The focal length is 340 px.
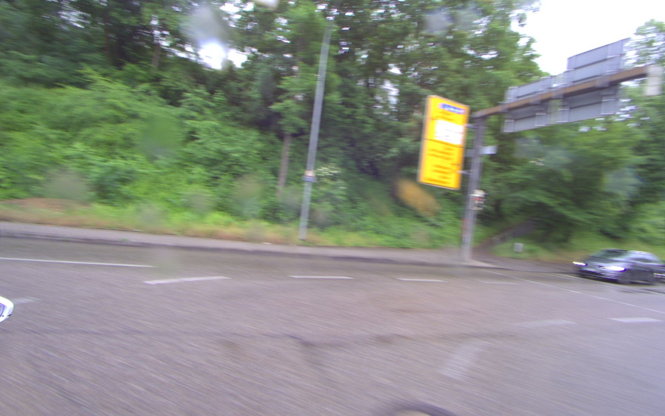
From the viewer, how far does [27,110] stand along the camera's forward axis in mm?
16553

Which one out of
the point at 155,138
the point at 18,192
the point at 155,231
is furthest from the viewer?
the point at 155,138

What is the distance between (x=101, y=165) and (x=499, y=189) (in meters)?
23.9

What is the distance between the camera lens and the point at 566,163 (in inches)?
791

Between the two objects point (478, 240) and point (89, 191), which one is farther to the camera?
point (478, 240)

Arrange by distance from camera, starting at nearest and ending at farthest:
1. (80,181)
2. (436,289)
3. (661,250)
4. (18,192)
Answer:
(436,289)
(18,192)
(80,181)
(661,250)

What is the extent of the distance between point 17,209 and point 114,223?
288 cm

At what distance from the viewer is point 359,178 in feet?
65.2

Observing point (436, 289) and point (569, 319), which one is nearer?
point (569, 319)

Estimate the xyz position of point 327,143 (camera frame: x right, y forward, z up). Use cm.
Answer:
(-35, 1921, 400)

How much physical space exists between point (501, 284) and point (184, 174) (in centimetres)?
1403

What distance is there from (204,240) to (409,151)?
35.5 ft

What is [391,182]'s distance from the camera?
2358 centimetres

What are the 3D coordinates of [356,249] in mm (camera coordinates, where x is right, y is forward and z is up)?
(920, 14197, -1293)

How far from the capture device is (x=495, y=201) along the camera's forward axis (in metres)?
24.6

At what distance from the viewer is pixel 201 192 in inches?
606

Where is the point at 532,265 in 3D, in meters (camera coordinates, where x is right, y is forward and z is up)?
(10.20, 17.55, -2.37)

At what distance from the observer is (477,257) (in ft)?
58.8

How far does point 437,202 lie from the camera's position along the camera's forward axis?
2326 cm

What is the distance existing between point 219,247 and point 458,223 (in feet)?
55.3

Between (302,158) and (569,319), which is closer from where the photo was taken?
(569,319)

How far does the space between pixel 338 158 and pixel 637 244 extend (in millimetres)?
31733

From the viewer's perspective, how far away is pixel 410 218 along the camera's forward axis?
811 inches
